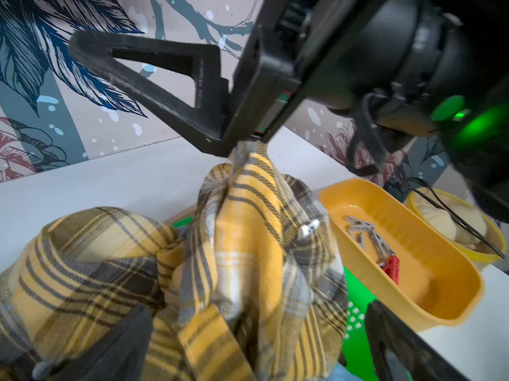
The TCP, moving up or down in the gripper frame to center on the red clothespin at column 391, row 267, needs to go 7 inches down.
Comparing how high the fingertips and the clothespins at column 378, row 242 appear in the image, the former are lower.
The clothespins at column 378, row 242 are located 15 inches from the end effector's fingertips.
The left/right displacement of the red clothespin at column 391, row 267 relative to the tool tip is 9 inches to the right.
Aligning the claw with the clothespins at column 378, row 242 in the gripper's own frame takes 9 inches to the right and 7 inches down.
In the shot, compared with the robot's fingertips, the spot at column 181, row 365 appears lower.
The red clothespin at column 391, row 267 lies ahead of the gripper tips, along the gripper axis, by 8 inches.
